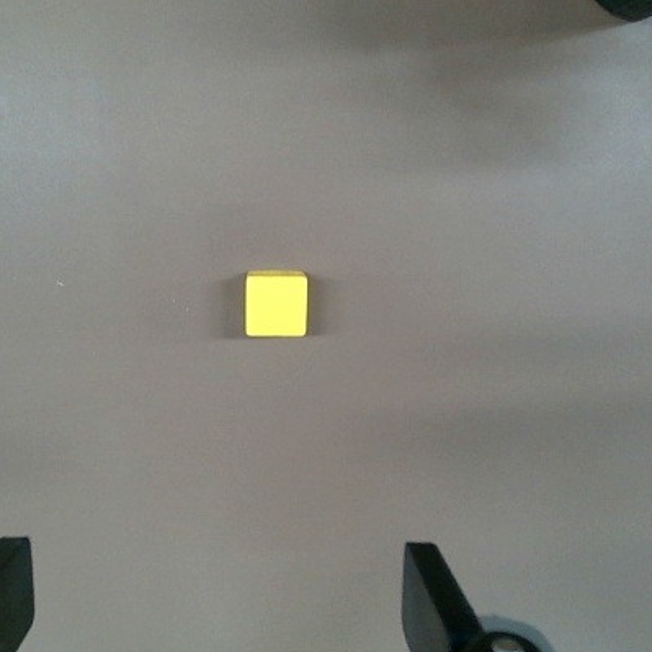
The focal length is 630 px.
Where along the depth axis is the block at (276, 303), counting from the camera in mm?
about 518 millimetres

what sideways move puts the gripper in line with the block at (276, 303) in mm?
23 millimetres right

